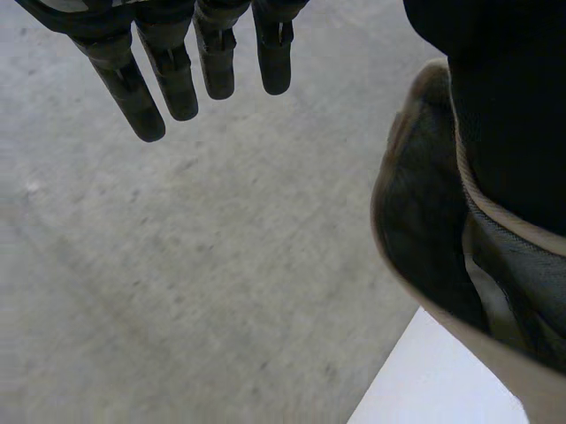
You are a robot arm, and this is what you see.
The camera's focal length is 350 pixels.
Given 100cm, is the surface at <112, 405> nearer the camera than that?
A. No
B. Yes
B
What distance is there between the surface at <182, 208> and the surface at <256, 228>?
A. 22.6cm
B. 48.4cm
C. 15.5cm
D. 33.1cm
C
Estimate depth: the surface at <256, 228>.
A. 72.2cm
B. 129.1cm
A
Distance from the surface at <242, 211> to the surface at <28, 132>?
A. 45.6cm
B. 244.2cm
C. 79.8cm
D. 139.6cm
A
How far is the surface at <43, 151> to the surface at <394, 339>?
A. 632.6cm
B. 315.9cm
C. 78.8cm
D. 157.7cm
C
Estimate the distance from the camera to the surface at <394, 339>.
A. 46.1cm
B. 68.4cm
B
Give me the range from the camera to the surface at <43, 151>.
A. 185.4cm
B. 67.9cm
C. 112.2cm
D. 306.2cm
B
